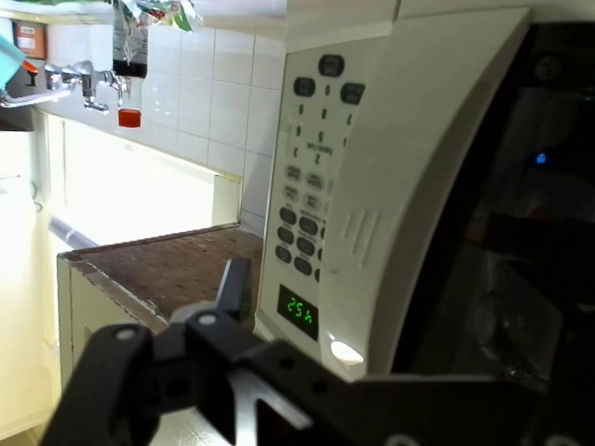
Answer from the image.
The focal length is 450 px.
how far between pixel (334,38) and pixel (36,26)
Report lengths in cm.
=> 141.0 centimetres.
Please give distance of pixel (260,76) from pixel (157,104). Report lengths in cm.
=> 33.4 centimetres.
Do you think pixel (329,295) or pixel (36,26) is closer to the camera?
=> Pixel (329,295).
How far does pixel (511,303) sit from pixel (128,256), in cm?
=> 58.6 centimetres.
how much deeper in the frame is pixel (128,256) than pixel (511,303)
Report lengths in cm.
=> 49.6 centimetres.
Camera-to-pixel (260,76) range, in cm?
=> 75.1 centimetres.
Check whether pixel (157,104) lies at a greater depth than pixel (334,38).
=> Yes.
